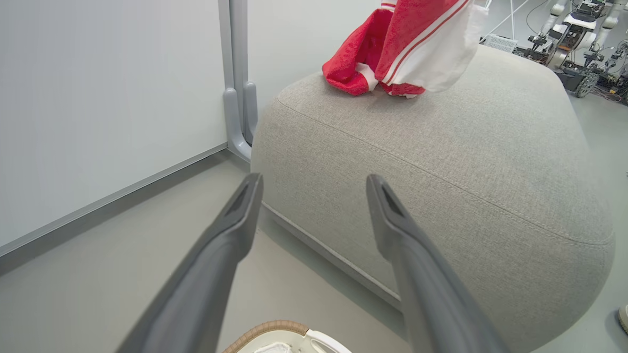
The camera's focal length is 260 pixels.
Prompt: The metal post at x=232, y=92 is how far from the camera? Use inches.
Response: The z-distance from the camera to the metal post at x=232, y=92 is 25.7 in.

Prompt: What's the length of the vector from the metal post at x=232, y=92 to the grey seat at x=445, y=161? Use inches.
Response: A string stretched from the metal post at x=232, y=92 to the grey seat at x=445, y=161 would measure 20.7 in.

Prompt: Range to the plain red garment at x=346, y=71? Use inches.
Response: The z-distance from the camera to the plain red garment at x=346, y=71 is 16.4 in.

Prompt: Looking at this photo, what's the depth of the spot at pixel x=117, y=163? Use inches.
Response: From the viewpoint of this photo, the spot at pixel x=117, y=163 is 20.2 in away.

